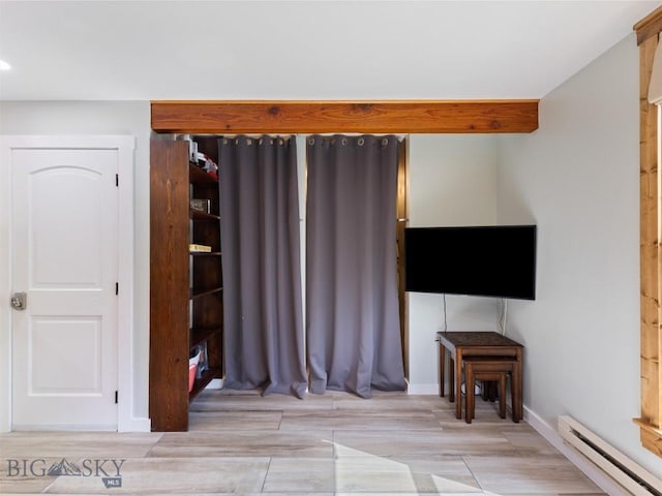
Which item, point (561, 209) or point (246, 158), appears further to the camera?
point (246, 158)

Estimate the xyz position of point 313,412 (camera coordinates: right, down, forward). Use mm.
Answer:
(-135, 1305, 2713)

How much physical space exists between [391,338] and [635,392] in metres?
1.68

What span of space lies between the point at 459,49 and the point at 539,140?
1057 millimetres

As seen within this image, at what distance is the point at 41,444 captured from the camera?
7.43 ft

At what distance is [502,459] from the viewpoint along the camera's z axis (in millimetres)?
2115

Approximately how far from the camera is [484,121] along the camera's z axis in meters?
2.45

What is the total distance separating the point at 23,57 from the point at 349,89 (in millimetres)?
1855

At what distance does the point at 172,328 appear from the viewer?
7.88 feet

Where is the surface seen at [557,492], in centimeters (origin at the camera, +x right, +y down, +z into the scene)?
(121, 131, 184)

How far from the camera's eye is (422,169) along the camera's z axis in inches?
120

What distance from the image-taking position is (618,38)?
1.74 metres

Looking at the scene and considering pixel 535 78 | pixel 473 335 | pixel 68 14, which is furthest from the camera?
pixel 473 335

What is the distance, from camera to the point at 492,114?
245cm

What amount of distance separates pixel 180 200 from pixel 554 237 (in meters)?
2.56

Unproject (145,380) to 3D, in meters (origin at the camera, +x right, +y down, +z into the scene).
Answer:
(-1.31, 0.94, 2.43)

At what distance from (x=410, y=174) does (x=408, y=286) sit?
100 centimetres

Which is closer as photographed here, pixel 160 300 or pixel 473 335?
pixel 160 300

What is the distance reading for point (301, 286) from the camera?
3076 millimetres

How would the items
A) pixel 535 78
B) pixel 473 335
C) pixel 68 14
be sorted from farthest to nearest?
pixel 473 335
pixel 535 78
pixel 68 14

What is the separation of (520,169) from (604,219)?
939mm

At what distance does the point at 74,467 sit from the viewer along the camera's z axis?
205 cm

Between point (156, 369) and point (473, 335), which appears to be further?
point (473, 335)
